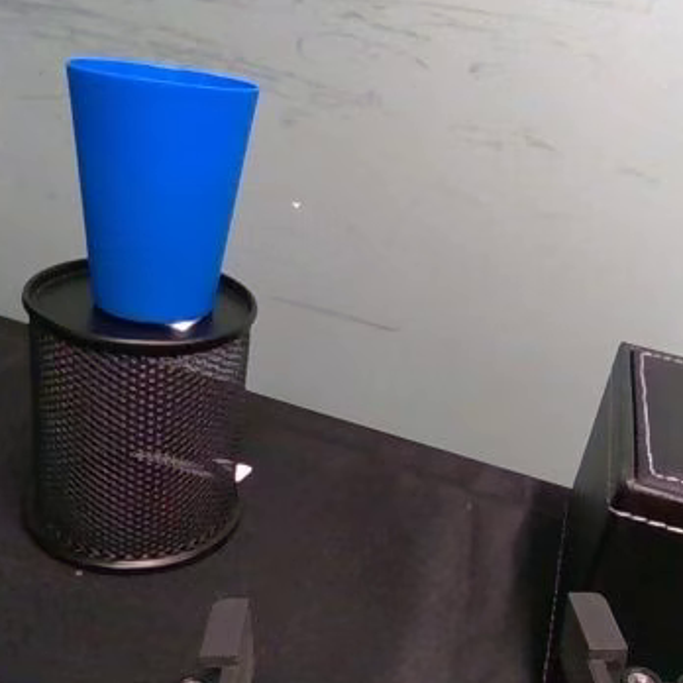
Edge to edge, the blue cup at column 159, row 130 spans 5.0 cm.
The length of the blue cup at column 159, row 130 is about 9.4 cm.
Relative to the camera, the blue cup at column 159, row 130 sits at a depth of 23.6 cm.
